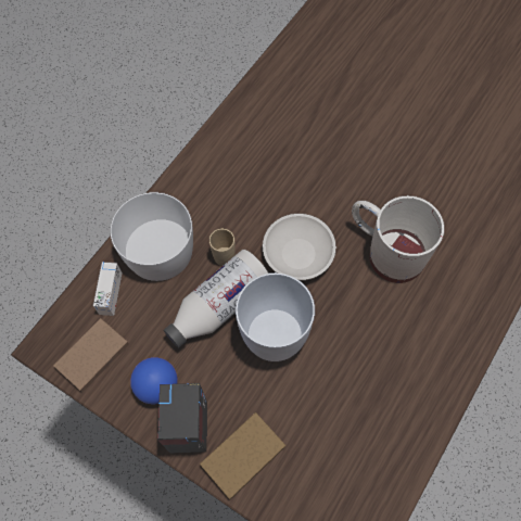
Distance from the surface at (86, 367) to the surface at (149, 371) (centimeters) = 9.9
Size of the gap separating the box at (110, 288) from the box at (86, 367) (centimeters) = 0.8
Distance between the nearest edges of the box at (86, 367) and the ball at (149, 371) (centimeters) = 4.0
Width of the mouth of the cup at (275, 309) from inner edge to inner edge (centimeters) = 8.9
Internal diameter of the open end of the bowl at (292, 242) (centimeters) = 9.1
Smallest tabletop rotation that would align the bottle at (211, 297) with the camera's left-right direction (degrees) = 43
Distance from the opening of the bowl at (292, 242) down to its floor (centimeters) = 2.5
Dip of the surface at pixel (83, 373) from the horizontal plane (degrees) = 0
